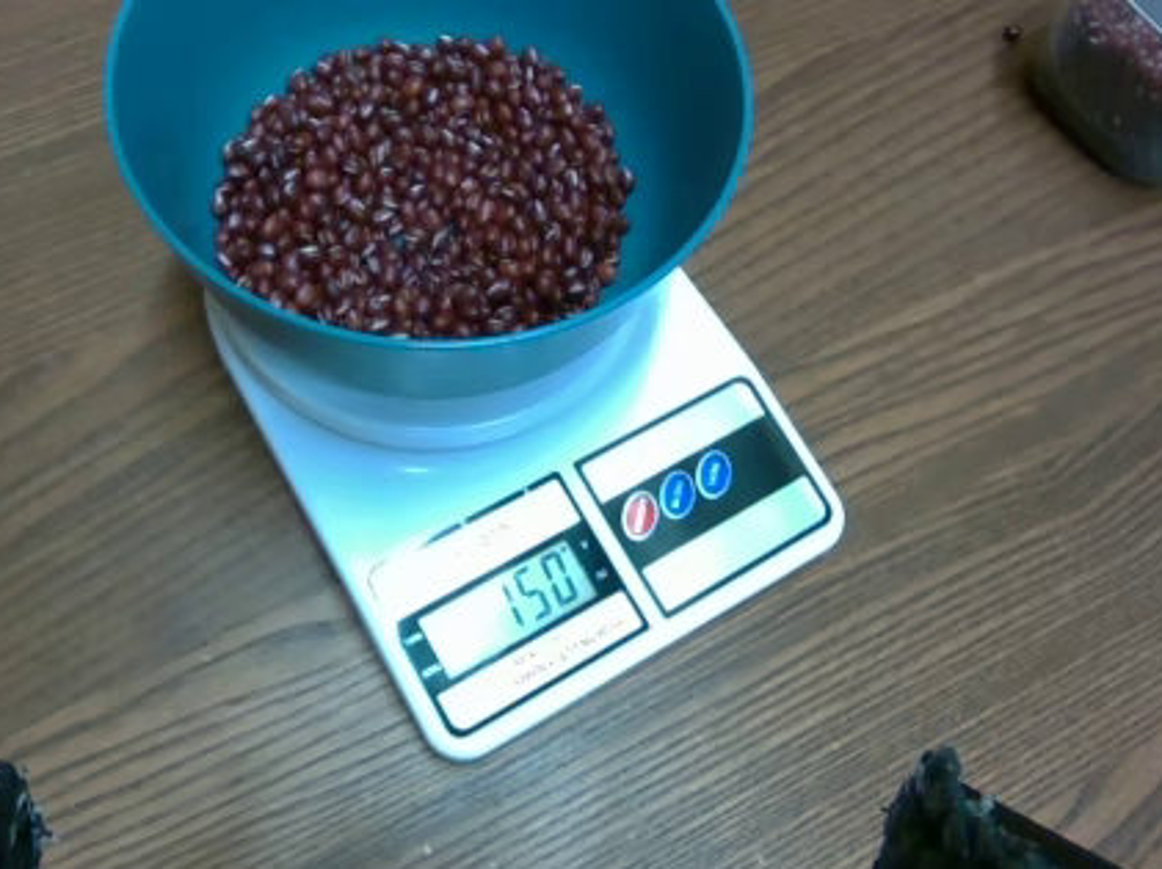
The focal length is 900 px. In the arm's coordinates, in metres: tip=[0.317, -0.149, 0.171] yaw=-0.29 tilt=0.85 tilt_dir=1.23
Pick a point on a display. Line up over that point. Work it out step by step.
Display: pixel (534, 591)
Where the gripper would land: (436, 850)
Offset right in the picture ≈ 0.028 m
Offset up in the picture ≈ 0.072 m
Picture right, in the arm's axes = (cos(yaw), sin(yaw)) = (cos(-0.29), sin(-0.29)) = (0.958, -0.286)
Picture up, in the arm's axes = (-sin(yaw), cos(yaw)) = (0.286, 0.958)
Move = offset right · picture right + offset up · picture up = 0.028 · (0.958, -0.286) + 0.072 · (0.286, 0.958) = (0.047, 0.061) m
Goal = tip + move = (0.317, -0.149) + (0.047, 0.061) = (0.364, -0.088) m
Distance to move = √(0.047² + 0.061²) = 0.077 m
Lined up before the move (within 0.02 m)? 0.077 ≥ 0.02, so no
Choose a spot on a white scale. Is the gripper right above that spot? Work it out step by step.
White scale: pixel (329, 478)
Where the gripper would land: (436, 850)
Offset right in the picture ≈ -0.034 m
Offset up in the picture ≈ 0.105 m
Picture right, in the arm's axes = (cos(yaw), sin(yaw)) = (cos(-0.29), sin(-0.29)) = (0.958, -0.286)
Picture up, in the arm's axes = (-sin(yaw), cos(yaw)) = (0.286, 0.958)
Move = offset right · picture right + offset up · picture up = -0.034 · (0.958, -0.286) + 0.105 · (0.286, 0.958) = (-0.003, 0.110) m
Goal = tip + move = (0.317, -0.149) + (-0.003, 0.110) = (0.314, -0.039) m
Distance to move = √((-0.003)² + 0.110²) = 0.110 m
Lined up (within 0.02 m)? 0.110 ≥ 0.02, so no
